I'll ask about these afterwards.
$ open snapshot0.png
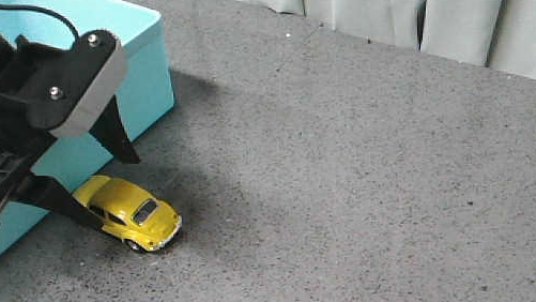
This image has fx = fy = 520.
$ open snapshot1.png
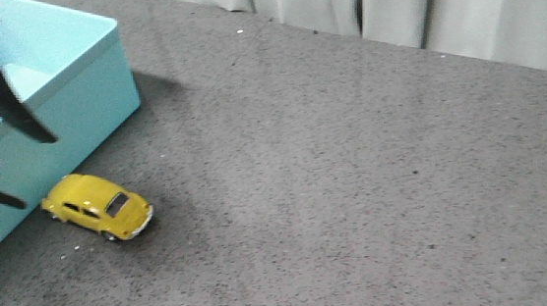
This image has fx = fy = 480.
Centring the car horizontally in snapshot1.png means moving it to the right.
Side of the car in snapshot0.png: left.
